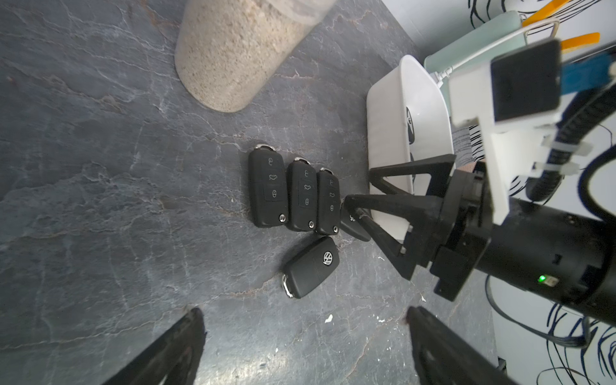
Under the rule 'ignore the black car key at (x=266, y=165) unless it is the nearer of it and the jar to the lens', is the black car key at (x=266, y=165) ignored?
yes

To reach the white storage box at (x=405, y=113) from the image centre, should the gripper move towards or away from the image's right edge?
towards

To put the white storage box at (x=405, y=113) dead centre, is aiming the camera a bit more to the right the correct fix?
yes

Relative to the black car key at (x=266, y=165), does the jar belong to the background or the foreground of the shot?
the foreground

